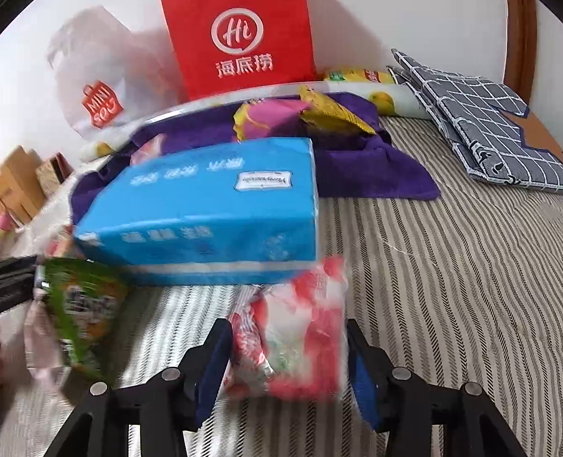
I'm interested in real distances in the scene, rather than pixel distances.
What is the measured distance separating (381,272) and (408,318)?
0.03 meters

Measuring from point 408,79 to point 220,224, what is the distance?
1.345 feet

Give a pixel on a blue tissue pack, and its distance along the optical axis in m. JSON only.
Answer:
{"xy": [206, 217], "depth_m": 0.114}

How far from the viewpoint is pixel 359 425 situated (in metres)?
0.08

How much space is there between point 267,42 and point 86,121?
38.6cm

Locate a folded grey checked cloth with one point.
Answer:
(489, 124)

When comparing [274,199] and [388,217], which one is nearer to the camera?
[274,199]

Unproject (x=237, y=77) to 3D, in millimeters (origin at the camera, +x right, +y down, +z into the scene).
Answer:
(-74, -258, 374)

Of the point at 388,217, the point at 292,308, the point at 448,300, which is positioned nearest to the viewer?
the point at 292,308

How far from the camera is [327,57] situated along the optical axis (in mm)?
423

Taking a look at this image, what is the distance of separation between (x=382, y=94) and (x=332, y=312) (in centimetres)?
35.2

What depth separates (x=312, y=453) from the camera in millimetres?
78

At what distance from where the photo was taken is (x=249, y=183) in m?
0.12

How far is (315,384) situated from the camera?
3.52 inches

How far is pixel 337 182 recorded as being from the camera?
193 mm

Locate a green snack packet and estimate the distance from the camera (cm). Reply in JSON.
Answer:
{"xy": [81, 303], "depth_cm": 10.8}

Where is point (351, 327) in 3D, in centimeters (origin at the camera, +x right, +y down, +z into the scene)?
(3.0, 4.2, 10.1)

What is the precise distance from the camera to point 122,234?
0.399ft

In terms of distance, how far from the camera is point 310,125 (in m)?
0.19

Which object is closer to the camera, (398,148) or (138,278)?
(138,278)
